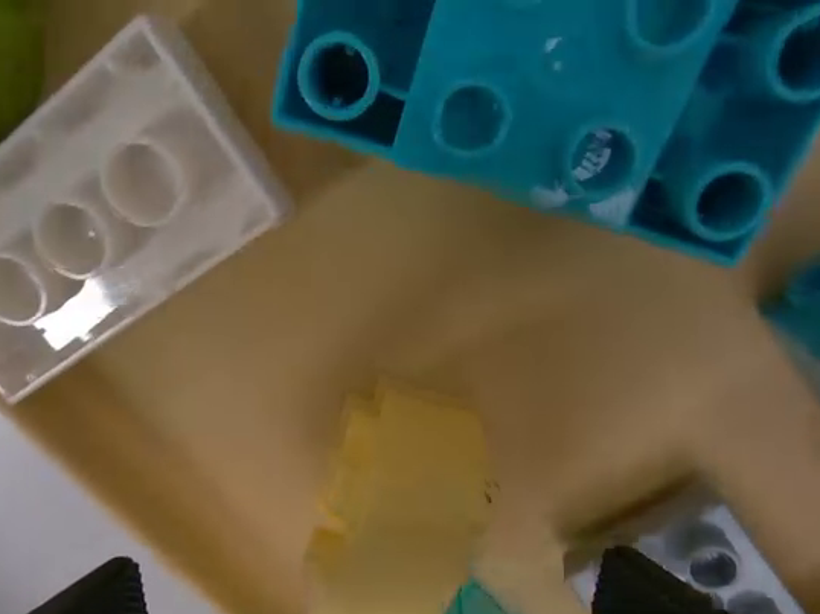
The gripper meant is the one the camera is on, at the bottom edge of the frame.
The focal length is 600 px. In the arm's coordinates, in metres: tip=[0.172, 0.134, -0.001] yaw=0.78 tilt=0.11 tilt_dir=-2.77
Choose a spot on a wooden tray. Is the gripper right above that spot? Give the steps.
Wooden tray: at (211, 383)
Going straight down, the gripper lands at: (364, 567)
Error right in the picture ≈ -0.034 m
Error up in the picture ≈ 0.018 m
Picture right, in the arm's axes = (cos(yaw), sin(yaw)) = (cos(0.78), sin(0.78)) = (0.711, 0.703)
Picture up, in the arm's axes = (-sin(yaw), cos(yaw)) = (-0.703, 0.711)
Move = error right × picture right + error up × picture up = -0.034 × (0.711, 0.703) + 0.018 × (-0.703, 0.711) = (-0.037, -0.011) m
Goal = tip + move = (0.172, 0.134) + (-0.037, -0.011) = (0.135, 0.123) m
Length of the move = √((-0.037)² + (-0.011)²) = 0.039 m
Lined up (within 0.02 m)? 0.039 ≥ 0.02, so no
